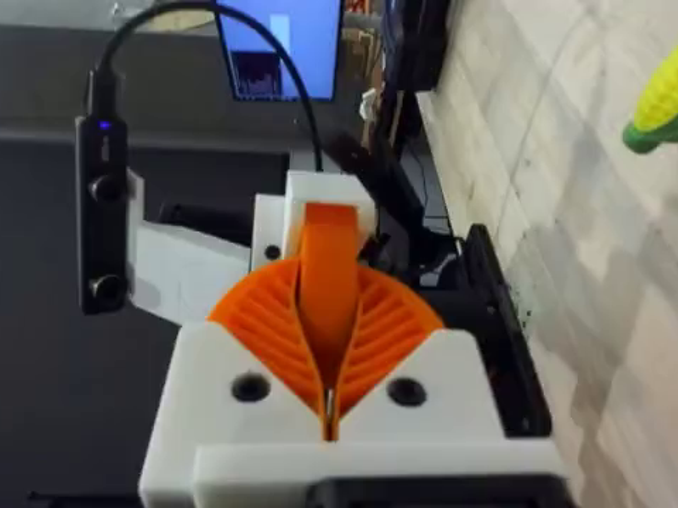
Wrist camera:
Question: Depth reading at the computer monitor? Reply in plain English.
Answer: The camera is separated from the computer monitor by 1680 mm.

